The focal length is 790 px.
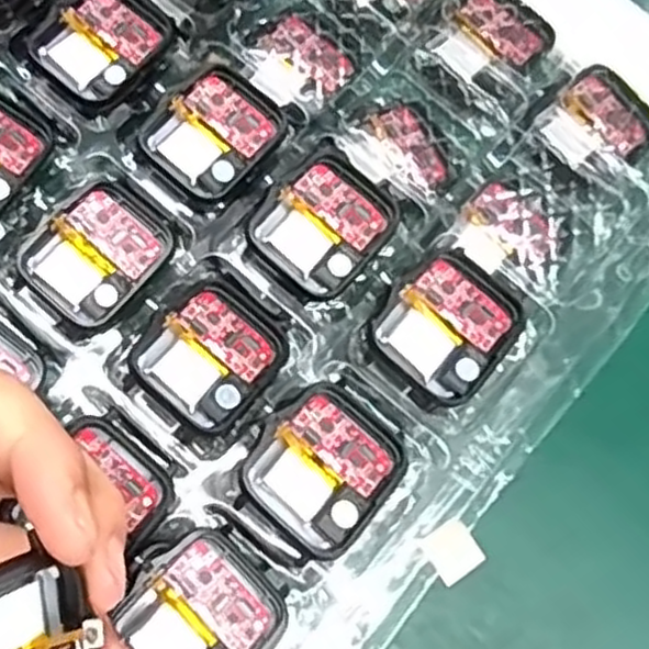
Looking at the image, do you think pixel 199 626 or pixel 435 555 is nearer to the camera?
pixel 199 626

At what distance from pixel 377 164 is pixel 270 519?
0.123m

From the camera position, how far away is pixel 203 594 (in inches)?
8.53

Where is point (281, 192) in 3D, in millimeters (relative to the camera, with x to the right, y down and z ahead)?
(-15, -43, 254)

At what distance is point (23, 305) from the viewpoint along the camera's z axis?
231 mm

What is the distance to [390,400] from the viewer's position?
9.88 inches

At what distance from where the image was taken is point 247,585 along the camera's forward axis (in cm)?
22.1

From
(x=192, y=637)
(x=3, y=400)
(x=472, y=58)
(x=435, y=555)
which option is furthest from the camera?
(x=472, y=58)

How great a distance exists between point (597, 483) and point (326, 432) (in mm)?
97

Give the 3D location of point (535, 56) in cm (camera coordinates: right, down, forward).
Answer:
(7.4, -9.8, 29.8)

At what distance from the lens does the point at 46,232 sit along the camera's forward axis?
0.770ft

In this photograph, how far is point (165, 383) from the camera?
0.751 ft

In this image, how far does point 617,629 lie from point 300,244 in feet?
0.500

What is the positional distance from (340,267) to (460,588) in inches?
4.21

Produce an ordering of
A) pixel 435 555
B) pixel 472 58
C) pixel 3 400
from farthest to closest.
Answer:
pixel 472 58 > pixel 435 555 > pixel 3 400

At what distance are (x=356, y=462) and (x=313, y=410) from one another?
0.019 meters

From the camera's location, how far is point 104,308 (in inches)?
9.13

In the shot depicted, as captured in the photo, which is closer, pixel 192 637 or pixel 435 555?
pixel 192 637

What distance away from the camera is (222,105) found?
0.257m

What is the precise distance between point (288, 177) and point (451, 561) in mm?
133

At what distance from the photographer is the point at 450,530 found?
264 mm

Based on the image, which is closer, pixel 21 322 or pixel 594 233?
pixel 21 322

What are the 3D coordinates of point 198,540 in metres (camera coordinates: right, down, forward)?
(-0.036, 0.060, 0.221)
